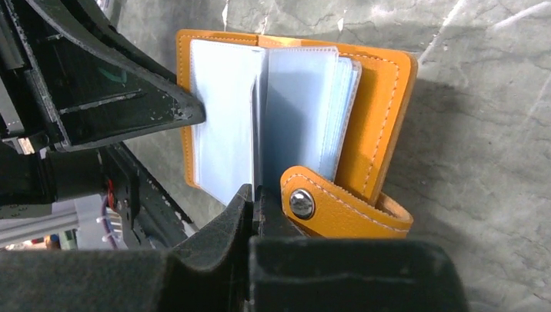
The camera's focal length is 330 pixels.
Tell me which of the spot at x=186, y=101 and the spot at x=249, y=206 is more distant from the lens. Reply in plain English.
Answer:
The spot at x=186, y=101 is more distant.
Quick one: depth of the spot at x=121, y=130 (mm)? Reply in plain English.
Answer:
Close to 200 millimeters.
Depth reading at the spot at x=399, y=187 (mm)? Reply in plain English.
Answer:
Estimated at 125 millimeters.
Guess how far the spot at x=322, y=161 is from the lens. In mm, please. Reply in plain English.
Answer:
Roughly 115 millimeters from the viewpoint.
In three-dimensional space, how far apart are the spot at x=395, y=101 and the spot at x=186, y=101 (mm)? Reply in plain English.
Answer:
Estimated: 132 millimeters.
